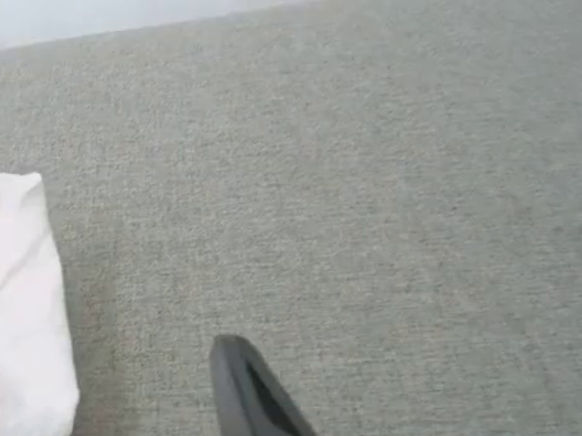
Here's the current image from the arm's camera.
### Which of these is closer to the viewer: the point at (453,155) or the point at (141,368)?
(a) the point at (141,368)
(b) the point at (453,155)
a

### Give me the depth of the point at (416,63).
(a) 37.7 cm
(b) 57.6 cm
a

### i need the depth for the point at (229,214)
(a) 27.5 cm
(b) 13.6 cm
a

### Let me check the distance from the point at (104,317) to the point at (416,63).
(a) 36.6 cm
(b) 23.0 cm
(c) 9.1 cm
(d) 14.4 cm
b

### Work out how far the point at (170,163) is from the camera's viewpoint.
(a) 29.9 cm
(b) 44.1 cm
a

